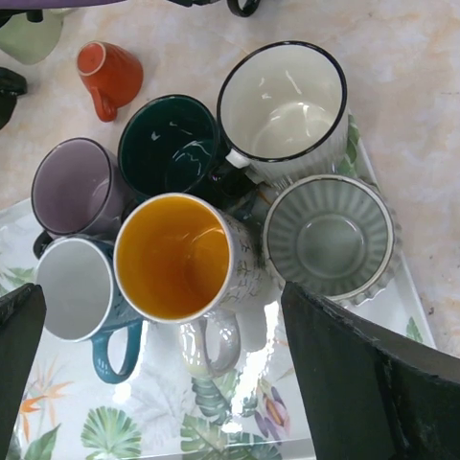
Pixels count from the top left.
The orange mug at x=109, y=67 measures 6.7 centimetres across.
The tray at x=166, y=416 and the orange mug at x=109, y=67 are 35.0 centimetres apart.
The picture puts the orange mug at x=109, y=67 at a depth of 42.4 centimetres.
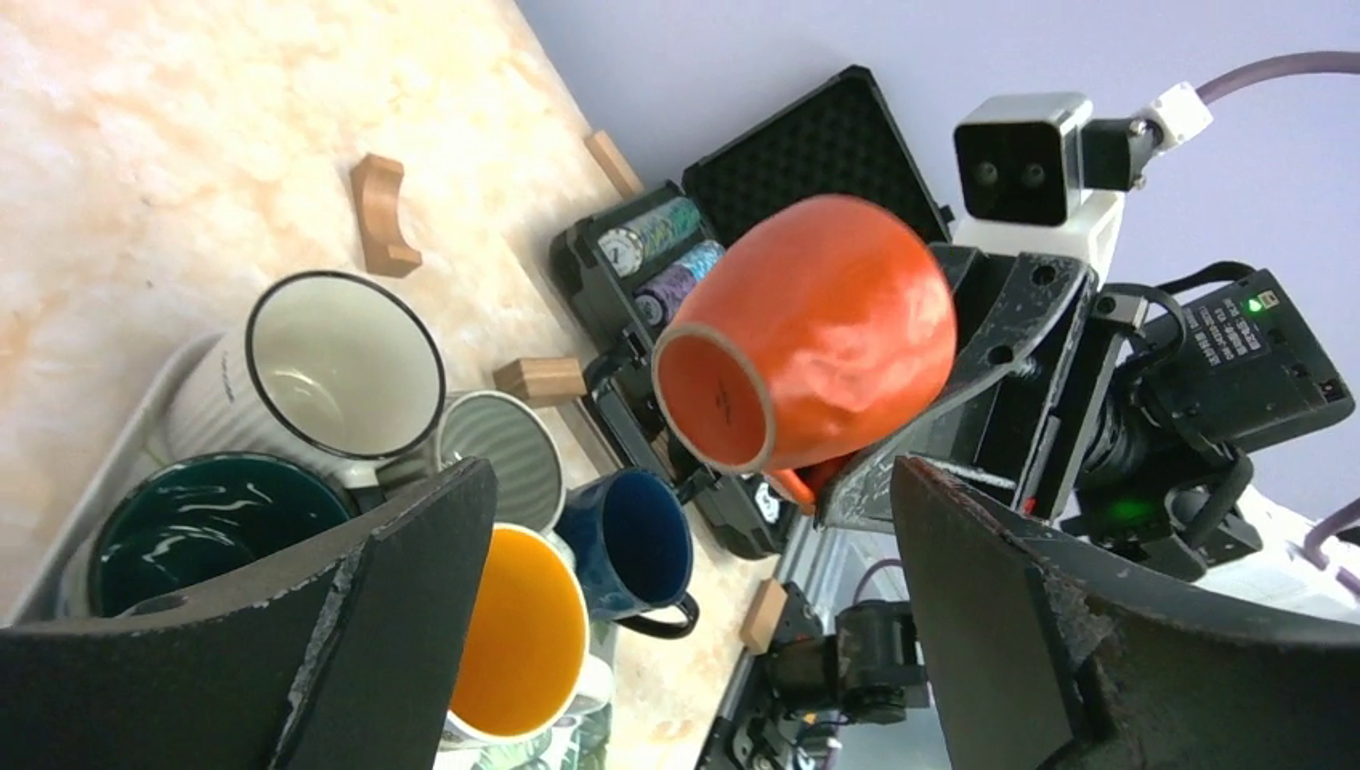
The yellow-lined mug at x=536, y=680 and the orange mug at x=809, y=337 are 23.1 centimetres apart.
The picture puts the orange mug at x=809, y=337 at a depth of 14.7 centimetres.
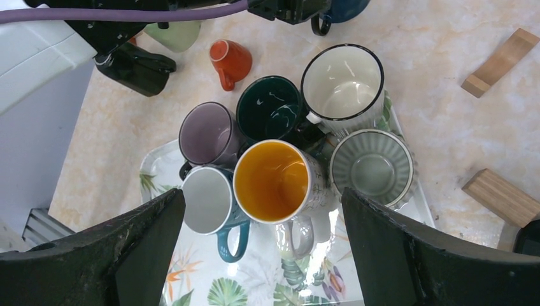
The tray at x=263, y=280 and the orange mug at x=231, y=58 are 34.2 centimetres apart.
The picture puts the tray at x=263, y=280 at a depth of 39.8 centimetres.
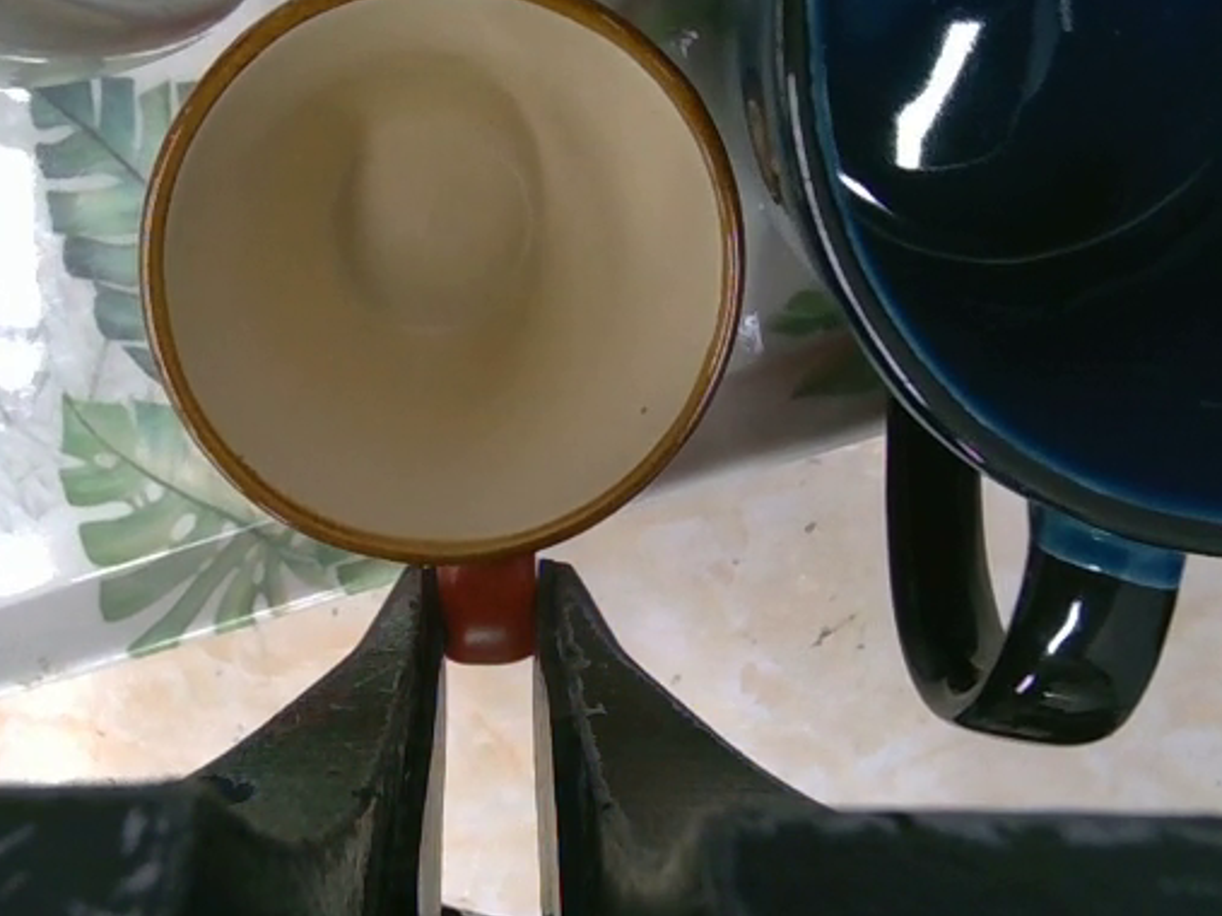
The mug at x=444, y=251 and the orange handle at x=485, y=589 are 4.2 centimetres apart.
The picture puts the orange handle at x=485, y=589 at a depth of 12.9 centimetres.
